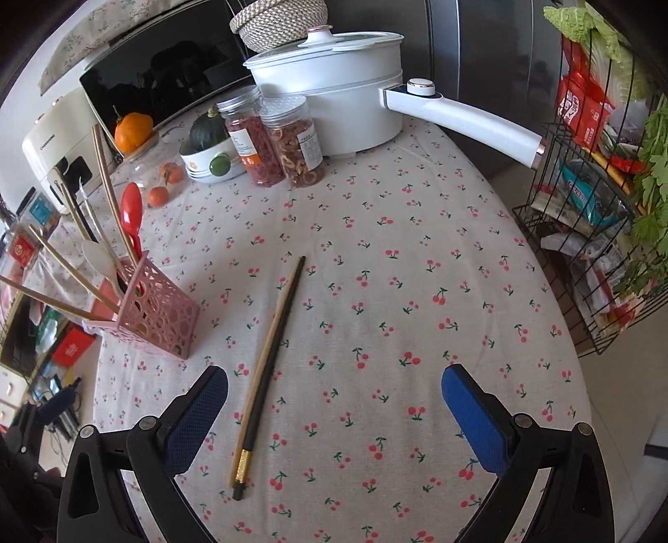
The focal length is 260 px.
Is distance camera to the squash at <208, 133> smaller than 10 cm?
Nope
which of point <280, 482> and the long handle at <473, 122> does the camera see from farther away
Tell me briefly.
The long handle at <473, 122> is farther.
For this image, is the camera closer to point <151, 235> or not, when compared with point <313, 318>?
Nope
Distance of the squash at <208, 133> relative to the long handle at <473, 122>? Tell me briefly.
Around 36.9 cm.
